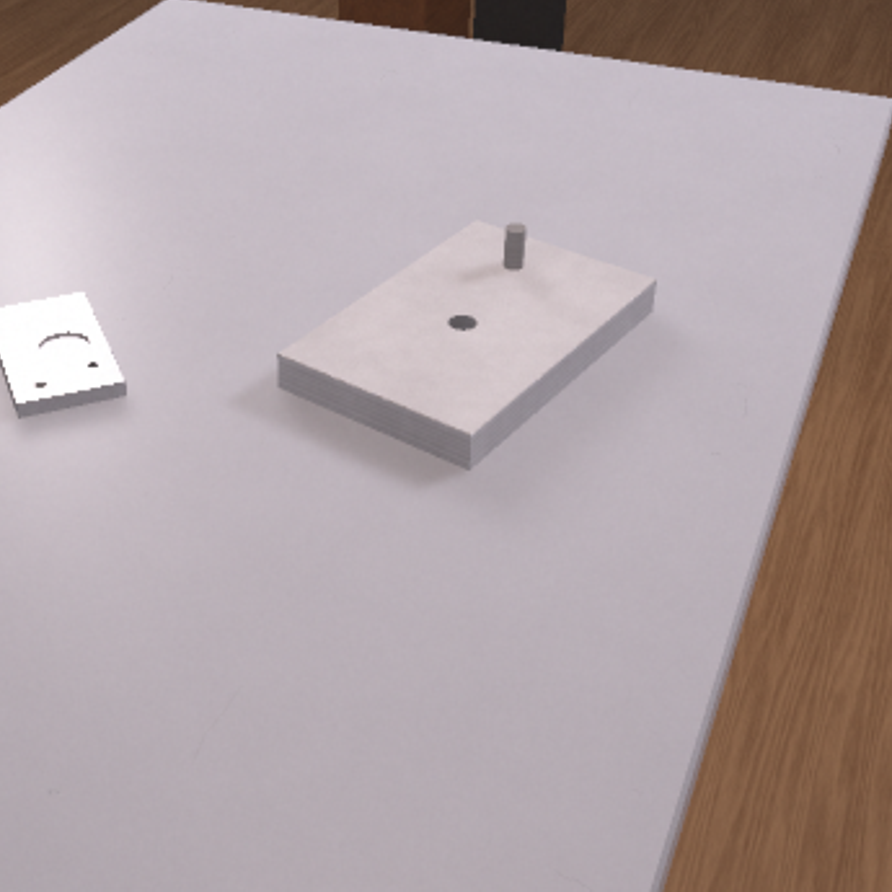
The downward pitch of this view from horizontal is 36°.
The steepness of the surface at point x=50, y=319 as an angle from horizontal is 1°.
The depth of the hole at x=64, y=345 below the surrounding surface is 0.3 centimeters.
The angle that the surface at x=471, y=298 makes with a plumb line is 90°.
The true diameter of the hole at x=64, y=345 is 2.5 centimeters.
